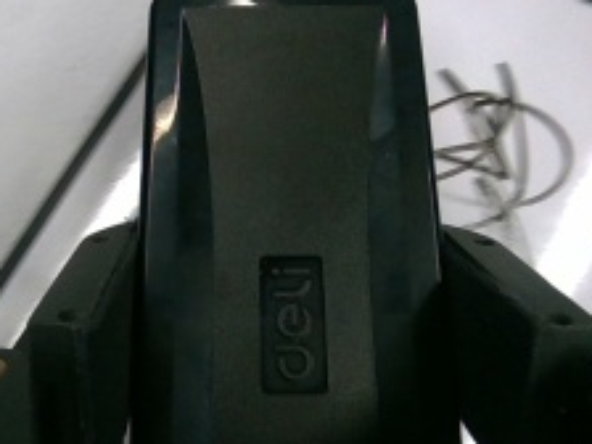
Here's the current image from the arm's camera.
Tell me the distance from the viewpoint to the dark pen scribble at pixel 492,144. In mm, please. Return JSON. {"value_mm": 136}
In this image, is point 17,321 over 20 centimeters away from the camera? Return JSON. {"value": false}
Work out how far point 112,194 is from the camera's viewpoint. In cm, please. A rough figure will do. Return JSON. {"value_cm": 13}
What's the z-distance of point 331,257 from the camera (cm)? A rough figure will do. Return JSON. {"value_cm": 8}
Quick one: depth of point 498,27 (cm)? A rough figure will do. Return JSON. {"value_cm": 14}
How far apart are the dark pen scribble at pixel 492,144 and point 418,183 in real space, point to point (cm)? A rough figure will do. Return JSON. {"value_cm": 6}
